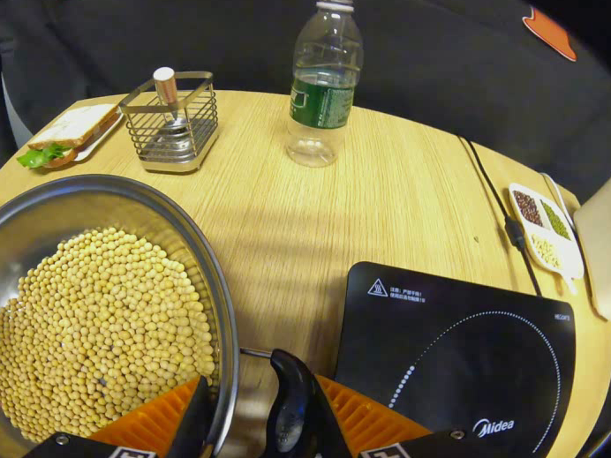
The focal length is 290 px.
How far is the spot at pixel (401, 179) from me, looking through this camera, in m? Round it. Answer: 0.34
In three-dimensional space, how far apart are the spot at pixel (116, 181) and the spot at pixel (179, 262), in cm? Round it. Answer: 8
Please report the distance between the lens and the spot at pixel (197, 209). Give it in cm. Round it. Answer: 26
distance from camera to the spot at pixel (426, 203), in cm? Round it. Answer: 32
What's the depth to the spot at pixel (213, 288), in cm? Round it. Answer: 13
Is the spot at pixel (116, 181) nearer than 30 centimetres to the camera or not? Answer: Yes.
